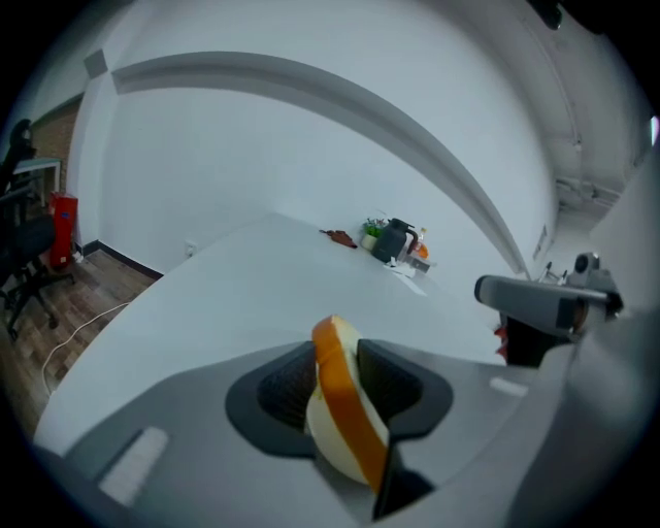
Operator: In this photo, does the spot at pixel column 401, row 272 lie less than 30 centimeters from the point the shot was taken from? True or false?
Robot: False
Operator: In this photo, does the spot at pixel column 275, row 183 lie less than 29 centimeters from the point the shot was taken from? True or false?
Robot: False
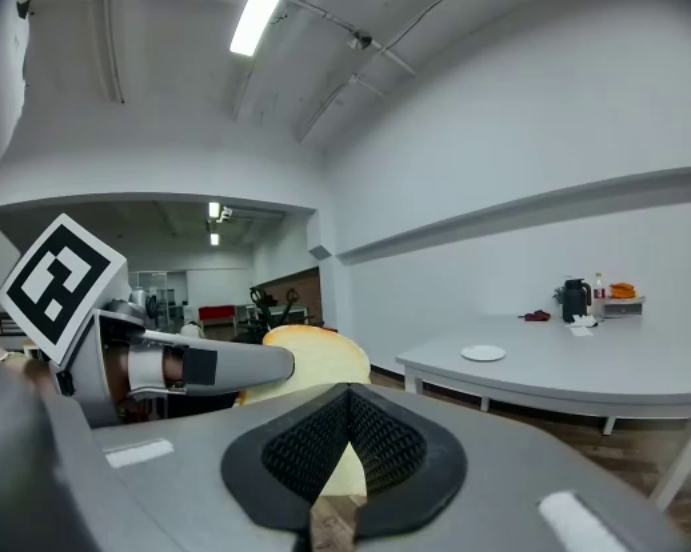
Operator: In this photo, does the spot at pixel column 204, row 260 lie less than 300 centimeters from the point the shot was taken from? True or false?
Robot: False
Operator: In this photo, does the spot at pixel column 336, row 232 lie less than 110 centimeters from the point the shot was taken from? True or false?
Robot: False
